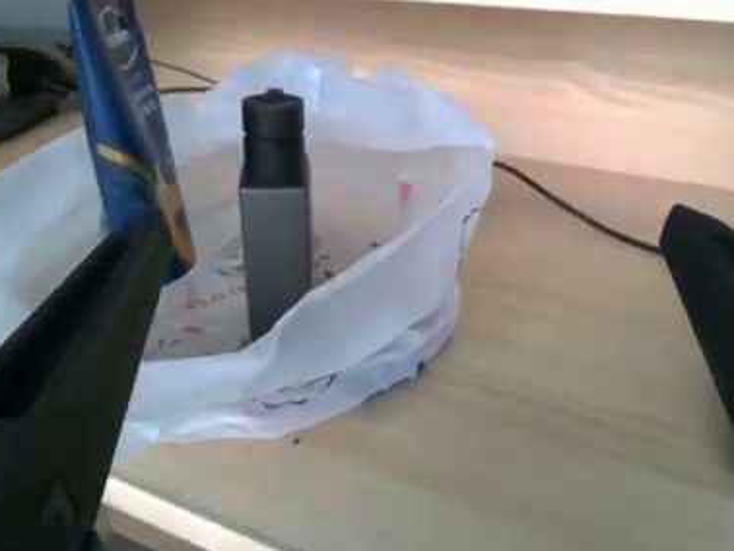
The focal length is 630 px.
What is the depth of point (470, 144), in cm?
35.4
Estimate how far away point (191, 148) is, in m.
0.402
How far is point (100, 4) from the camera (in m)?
0.258
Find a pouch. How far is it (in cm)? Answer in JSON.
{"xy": [129, 99], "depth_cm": 26.5}
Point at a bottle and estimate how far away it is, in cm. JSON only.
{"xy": [274, 216], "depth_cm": 24.2}
